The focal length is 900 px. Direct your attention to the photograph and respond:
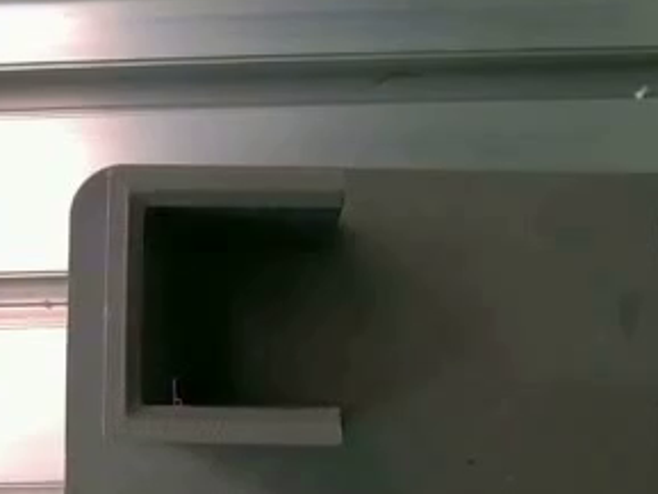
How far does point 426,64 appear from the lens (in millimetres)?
179

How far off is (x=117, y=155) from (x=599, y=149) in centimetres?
9.1

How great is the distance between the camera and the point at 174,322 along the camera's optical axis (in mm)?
148

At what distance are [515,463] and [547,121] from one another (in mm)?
65

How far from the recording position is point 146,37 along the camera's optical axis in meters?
0.176

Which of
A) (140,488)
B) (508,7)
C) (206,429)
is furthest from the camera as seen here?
(508,7)

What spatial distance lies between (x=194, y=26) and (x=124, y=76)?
0.017 metres

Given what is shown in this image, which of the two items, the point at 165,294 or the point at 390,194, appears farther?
the point at 390,194

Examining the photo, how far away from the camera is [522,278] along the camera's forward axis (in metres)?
0.167

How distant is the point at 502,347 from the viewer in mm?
165

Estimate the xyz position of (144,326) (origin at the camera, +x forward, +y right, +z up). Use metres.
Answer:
(0.127, -0.026, -0.011)

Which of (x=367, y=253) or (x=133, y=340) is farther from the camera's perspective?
(x=367, y=253)

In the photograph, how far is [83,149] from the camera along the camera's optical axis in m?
0.172

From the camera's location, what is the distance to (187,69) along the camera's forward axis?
0.579 ft

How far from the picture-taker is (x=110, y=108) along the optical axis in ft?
0.574

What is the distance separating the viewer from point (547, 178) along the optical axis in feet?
0.558

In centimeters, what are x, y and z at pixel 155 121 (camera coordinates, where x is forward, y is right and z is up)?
(17.4, -3.3, 2.4)

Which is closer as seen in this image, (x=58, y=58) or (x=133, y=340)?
(x=133, y=340)

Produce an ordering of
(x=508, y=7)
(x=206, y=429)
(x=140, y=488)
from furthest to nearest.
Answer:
(x=508, y=7) > (x=140, y=488) > (x=206, y=429)

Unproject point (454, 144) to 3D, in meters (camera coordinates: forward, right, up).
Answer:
(0.176, 0.023, 0.019)

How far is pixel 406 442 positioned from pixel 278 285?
3.7cm
